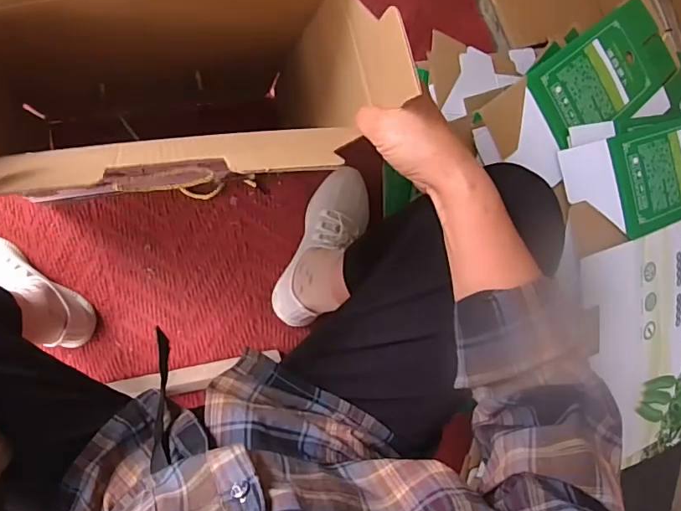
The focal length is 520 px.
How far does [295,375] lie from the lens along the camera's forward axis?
45.7 centimetres

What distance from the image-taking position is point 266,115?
0.76 meters

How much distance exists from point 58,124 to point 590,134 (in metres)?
0.76

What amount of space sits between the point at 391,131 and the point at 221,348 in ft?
1.60

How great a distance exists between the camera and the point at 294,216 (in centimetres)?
76.5

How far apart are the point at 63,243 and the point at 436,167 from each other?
0.56 meters

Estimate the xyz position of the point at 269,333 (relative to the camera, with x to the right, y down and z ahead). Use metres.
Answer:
(-0.104, 0.116, 0.762)

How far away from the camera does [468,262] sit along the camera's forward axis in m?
0.37

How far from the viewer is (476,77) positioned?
0.76m

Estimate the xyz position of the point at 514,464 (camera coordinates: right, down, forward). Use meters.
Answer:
(0.120, 0.128, 0.295)

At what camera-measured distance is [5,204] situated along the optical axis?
0.62 meters

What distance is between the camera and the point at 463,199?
1.177 ft

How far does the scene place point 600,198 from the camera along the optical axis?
0.63 m

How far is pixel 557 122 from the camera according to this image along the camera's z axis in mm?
634

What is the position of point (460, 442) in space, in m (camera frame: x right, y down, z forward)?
(0.131, 0.181, 0.485)
